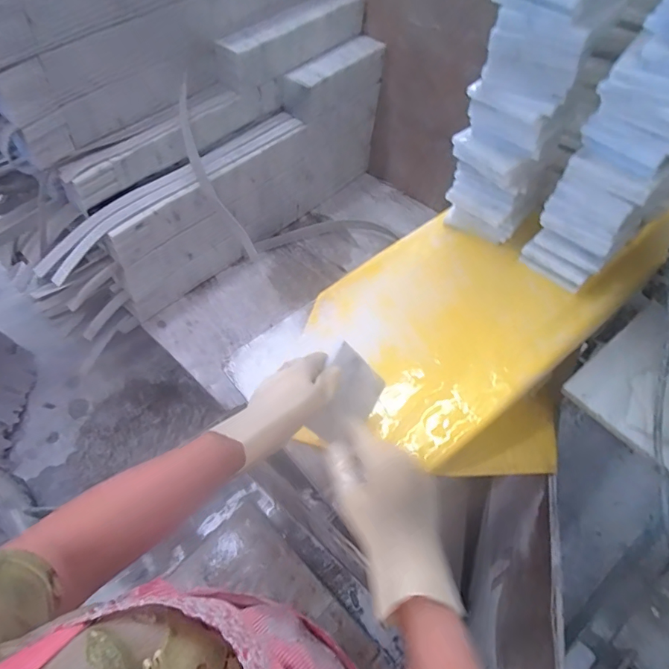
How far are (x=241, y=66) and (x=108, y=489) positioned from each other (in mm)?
1239

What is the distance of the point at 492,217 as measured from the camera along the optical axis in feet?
2.271

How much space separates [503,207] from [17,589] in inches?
27.38

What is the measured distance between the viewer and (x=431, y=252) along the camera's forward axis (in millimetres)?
750

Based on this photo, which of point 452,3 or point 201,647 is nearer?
point 201,647

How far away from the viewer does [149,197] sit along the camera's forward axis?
1.182m

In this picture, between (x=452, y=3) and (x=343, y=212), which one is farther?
(x=343, y=212)

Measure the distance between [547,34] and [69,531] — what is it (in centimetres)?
66.8

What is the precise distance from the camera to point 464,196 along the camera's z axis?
2.342 feet

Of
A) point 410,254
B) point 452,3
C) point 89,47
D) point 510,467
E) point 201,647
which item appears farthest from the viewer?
point 452,3

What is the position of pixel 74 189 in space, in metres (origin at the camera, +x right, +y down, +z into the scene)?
(-0.637, -0.353, 1.112)

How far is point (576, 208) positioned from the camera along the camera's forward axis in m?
0.610

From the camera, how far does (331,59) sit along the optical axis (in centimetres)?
141.7

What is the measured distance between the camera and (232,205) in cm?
133.0

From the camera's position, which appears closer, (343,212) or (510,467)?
(510,467)

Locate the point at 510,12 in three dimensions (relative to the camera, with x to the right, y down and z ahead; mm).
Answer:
(194, -353, 504)

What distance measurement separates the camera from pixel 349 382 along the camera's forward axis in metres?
0.496

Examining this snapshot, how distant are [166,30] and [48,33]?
0.285 m

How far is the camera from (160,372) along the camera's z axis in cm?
152.9

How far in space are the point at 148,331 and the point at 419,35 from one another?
1195mm

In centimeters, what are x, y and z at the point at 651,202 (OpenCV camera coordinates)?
(41.6, -17.2, 59.0)

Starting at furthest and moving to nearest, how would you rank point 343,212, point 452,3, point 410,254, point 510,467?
point 343,212, point 452,3, point 410,254, point 510,467

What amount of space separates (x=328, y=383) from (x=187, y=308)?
3.464 ft
